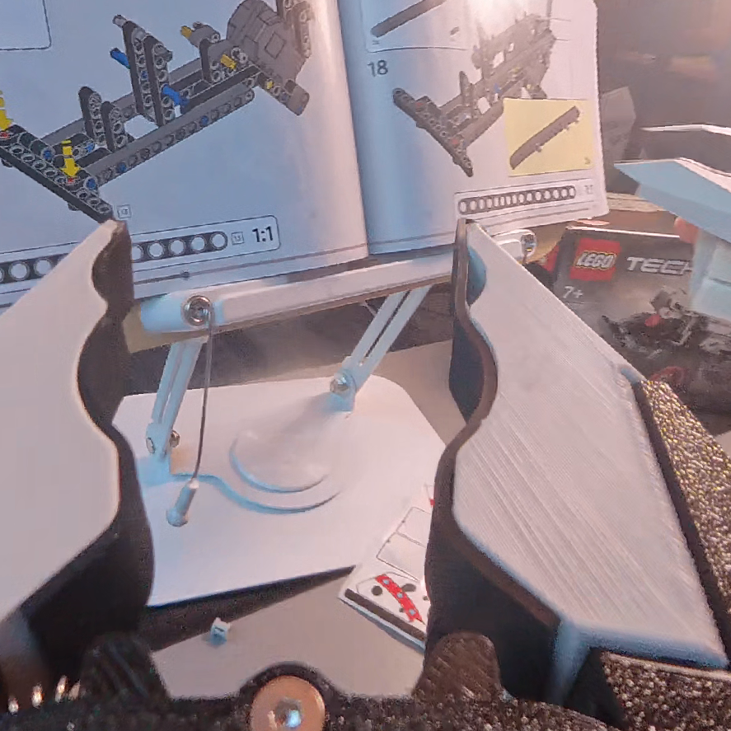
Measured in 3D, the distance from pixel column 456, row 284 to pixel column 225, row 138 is 15.6cm.
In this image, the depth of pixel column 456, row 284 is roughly 12.5cm.
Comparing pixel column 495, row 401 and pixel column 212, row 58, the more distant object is pixel column 212, row 58.
